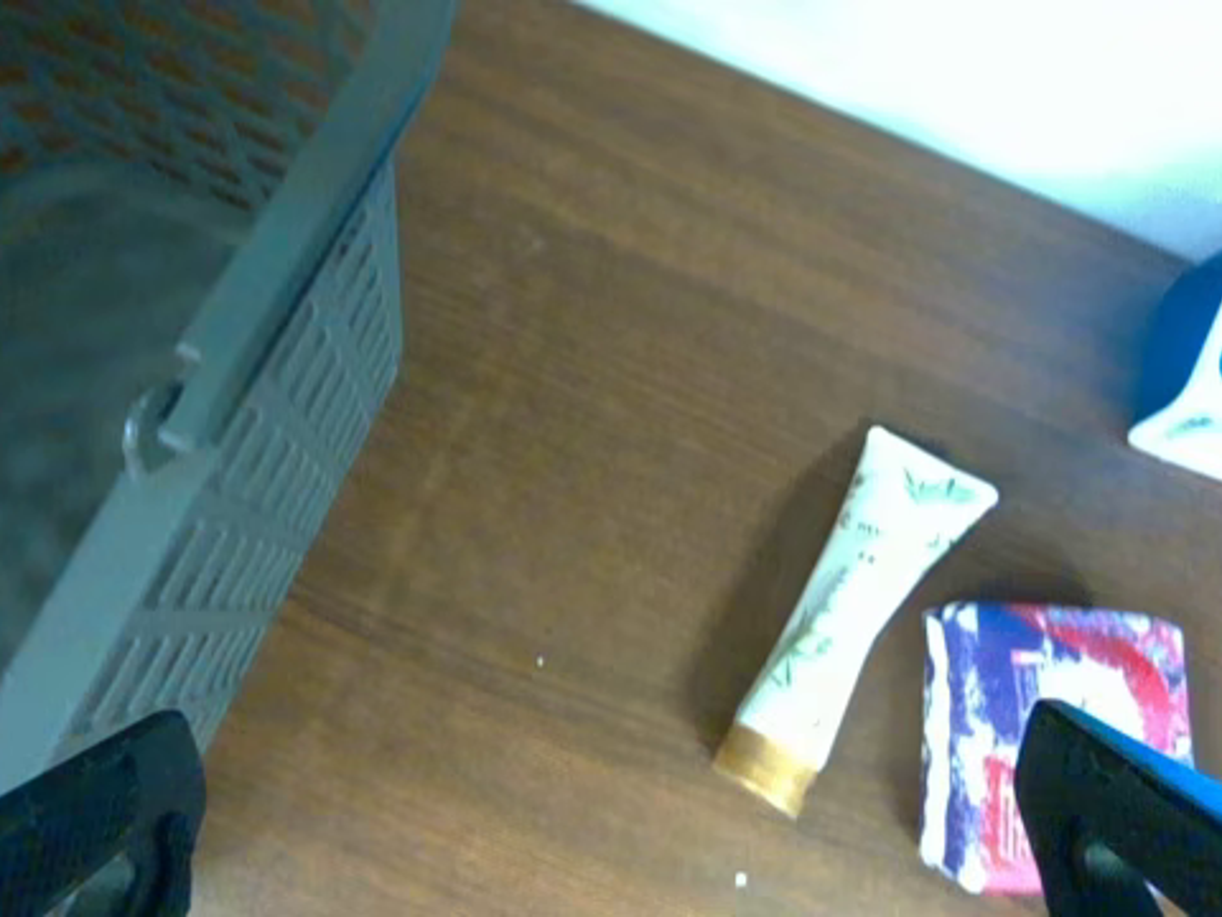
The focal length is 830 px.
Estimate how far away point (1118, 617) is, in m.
0.435
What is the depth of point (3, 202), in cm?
46.1
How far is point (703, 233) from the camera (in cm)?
51.2
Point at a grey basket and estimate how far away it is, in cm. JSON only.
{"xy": [100, 233], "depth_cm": 46.5}
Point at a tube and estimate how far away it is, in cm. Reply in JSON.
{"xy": [915, 500], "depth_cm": 45.5}
